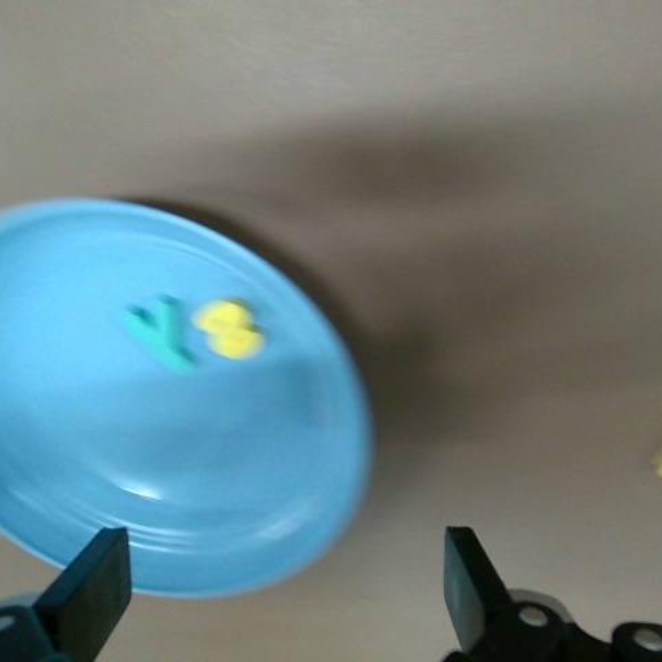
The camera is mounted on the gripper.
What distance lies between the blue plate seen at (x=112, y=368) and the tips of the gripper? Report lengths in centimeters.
11.7
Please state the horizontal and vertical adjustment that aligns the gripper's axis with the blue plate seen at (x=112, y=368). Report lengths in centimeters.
left by 8.2, up by 4.2
